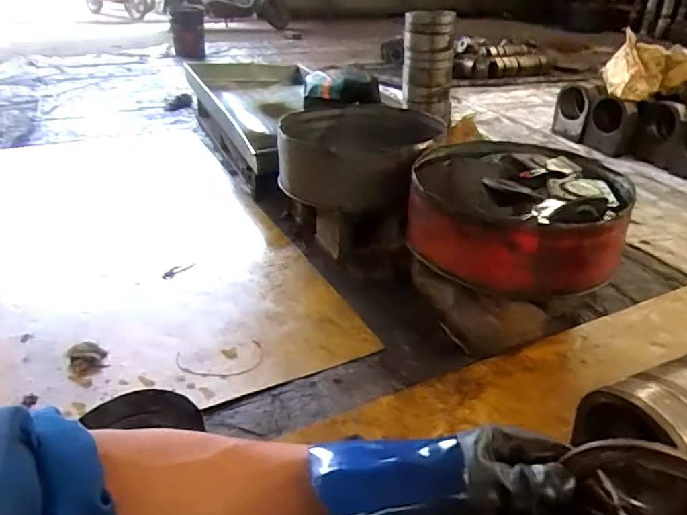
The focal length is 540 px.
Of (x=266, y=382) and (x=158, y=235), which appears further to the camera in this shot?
(x=158, y=235)

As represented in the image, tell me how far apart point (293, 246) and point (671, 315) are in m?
1.126

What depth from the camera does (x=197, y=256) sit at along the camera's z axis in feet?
5.576

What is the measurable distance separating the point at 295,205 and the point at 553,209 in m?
0.860

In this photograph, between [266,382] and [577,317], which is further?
[577,317]

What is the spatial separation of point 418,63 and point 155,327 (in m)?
1.331

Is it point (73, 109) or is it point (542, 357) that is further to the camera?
point (73, 109)

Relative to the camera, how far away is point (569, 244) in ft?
3.983

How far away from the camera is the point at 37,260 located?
1617 mm

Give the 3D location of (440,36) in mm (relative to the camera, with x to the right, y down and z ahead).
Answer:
(360, -818, 1980)

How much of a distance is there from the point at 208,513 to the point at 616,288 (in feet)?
5.114

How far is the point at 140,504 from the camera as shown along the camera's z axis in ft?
1.263

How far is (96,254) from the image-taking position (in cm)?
170.0

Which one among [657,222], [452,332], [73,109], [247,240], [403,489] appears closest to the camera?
[403,489]

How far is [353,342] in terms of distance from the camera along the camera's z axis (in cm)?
137.8

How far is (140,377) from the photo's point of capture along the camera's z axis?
4.000 feet

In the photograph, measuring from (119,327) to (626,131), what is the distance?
7.835 feet

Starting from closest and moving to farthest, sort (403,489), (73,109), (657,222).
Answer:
(403,489)
(657,222)
(73,109)

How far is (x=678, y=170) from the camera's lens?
2351 mm

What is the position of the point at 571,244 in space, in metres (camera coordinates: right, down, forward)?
(0.516, -0.031, 1.213)

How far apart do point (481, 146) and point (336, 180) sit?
0.446 metres

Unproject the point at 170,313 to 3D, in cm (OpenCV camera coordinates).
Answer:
(-46.1, 14.9, 144.2)

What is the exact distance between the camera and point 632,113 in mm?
2508
